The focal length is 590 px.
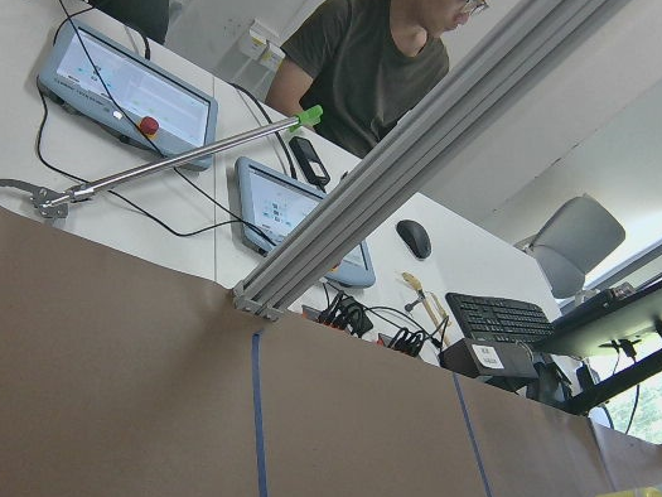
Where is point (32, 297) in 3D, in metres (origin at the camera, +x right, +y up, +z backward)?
(-0.290, -0.047, -0.555)

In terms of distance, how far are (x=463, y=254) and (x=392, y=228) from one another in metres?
0.279

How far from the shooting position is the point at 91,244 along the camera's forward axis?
2.106 feet

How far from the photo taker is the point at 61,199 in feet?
2.508

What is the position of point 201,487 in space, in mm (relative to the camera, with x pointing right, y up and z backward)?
(-125, -230, -552)

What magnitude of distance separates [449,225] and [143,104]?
0.917 m

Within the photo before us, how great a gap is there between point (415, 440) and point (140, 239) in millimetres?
483

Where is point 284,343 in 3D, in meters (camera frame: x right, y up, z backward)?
(-0.060, -0.123, -0.748)

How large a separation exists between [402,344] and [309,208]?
320 mm

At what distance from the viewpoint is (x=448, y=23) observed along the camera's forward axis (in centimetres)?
148.6

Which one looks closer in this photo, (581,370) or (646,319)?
(646,319)

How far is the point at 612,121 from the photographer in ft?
7.462

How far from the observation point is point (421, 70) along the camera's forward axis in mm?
1650

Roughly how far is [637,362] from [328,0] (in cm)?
113.0

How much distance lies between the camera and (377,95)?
1.632 metres

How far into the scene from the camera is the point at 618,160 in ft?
8.007

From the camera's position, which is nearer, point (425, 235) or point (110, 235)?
point (110, 235)

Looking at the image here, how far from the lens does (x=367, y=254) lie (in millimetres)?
1178

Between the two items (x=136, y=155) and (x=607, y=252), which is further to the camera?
(x=607, y=252)

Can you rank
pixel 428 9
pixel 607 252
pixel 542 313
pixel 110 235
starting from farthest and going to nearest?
pixel 607 252
pixel 542 313
pixel 428 9
pixel 110 235

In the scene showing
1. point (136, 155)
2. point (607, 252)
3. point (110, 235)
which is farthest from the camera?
point (607, 252)

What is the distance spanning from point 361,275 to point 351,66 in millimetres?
695

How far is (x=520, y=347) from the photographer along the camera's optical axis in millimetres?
1286
